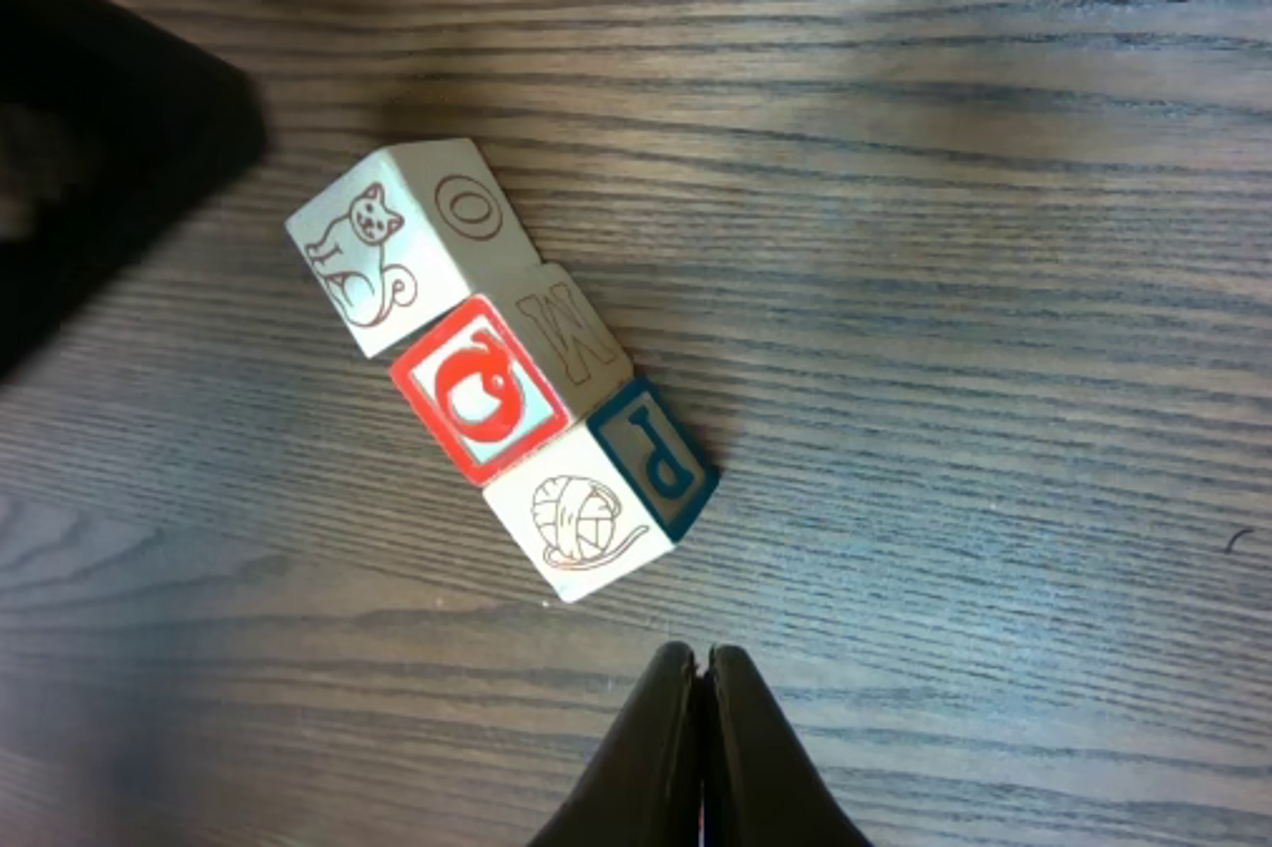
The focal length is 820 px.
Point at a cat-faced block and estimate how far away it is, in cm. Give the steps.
Location: (411, 234)
Edge pixels: (322, 285), (496, 184)
Span in the image = √((496 - 322)² + (285 - 184)²) = 201 px
Actual span ≈ 3.9 cm
Distance from the camera = focal length · actual span / span in the image = 820 · 3.9 / 201 = 15.9 cm
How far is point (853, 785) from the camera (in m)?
0.196
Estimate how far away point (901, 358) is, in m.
0.157
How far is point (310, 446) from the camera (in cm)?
21.4
